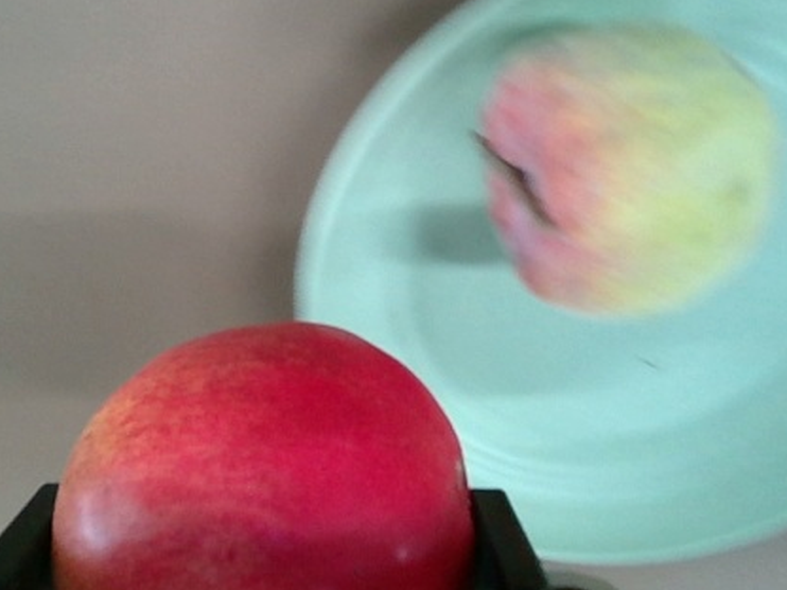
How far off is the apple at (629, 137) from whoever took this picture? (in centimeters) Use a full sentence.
The distance from the camera to the apple at (629, 137) is 16.6 cm.
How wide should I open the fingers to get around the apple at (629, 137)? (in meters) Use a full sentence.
Measured across, the apple at (629, 137) comes to 0.068 m.
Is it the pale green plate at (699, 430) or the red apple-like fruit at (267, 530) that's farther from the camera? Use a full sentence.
Of the two, the pale green plate at (699, 430) and the red apple-like fruit at (267, 530), the farther is the pale green plate.
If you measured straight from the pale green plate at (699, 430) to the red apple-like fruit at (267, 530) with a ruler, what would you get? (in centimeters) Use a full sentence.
The actual distance between the pale green plate at (699, 430) and the red apple-like fruit at (267, 530) is close to 22.0 cm.
